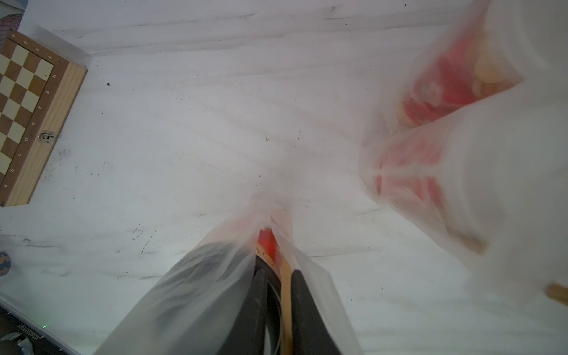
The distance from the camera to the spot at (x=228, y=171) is 29.8 centimeters.
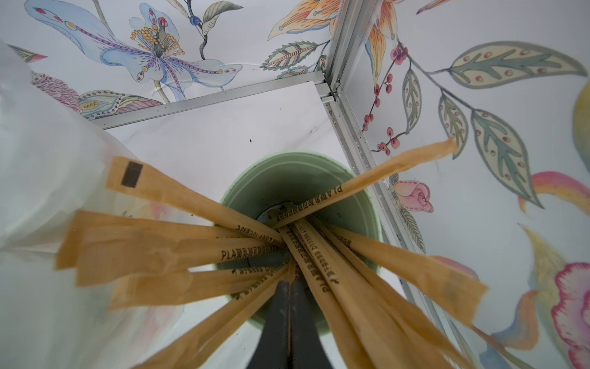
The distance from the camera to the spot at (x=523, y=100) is 16.4 centimeters.
